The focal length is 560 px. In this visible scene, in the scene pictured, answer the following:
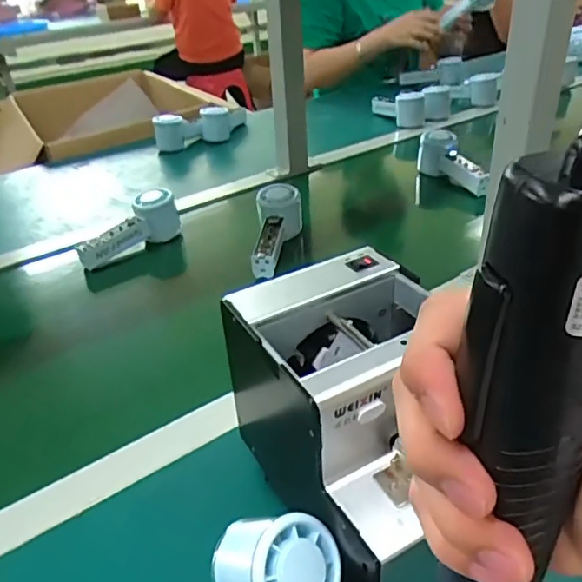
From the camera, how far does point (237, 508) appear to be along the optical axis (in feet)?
1.343

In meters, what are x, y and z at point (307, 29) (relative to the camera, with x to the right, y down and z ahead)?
(0.043, -0.657, 1.409)

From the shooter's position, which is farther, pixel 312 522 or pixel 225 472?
pixel 225 472

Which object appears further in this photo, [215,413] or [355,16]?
[355,16]

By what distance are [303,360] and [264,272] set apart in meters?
0.292

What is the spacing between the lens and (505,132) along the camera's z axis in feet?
5.243

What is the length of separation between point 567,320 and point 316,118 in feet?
4.054

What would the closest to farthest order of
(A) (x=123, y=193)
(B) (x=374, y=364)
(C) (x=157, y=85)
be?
1. (B) (x=374, y=364)
2. (A) (x=123, y=193)
3. (C) (x=157, y=85)

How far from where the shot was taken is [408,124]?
112.4 centimetres

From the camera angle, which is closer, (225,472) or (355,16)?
(225,472)

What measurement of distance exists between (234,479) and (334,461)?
128 millimetres

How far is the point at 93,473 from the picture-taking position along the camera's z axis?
444mm

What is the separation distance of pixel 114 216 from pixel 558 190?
0.799 meters

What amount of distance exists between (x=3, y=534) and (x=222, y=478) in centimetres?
16.2

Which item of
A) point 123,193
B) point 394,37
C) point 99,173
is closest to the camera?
point 123,193

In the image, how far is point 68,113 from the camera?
1.571 metres

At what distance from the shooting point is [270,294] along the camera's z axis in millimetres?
374

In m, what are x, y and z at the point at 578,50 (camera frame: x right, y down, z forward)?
(0.749, -0.627, 1.460)

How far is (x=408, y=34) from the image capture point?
1309mm

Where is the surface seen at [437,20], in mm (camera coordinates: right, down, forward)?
(334, -617, 1276)

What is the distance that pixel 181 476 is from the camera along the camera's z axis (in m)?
0.431

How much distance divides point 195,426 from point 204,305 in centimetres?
37.2

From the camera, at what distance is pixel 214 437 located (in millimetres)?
463
